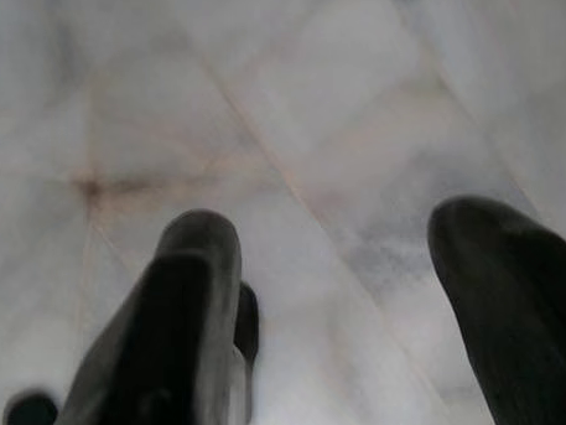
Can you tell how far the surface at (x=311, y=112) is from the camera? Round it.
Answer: around 67 cm
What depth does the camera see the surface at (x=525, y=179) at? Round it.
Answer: around 67 cm
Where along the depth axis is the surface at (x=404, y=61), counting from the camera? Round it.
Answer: around 68 cm
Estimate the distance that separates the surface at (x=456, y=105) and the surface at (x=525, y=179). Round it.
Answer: around 13 cm
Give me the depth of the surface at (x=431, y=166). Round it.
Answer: around 67 cm
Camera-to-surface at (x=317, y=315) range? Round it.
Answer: around 64 cm
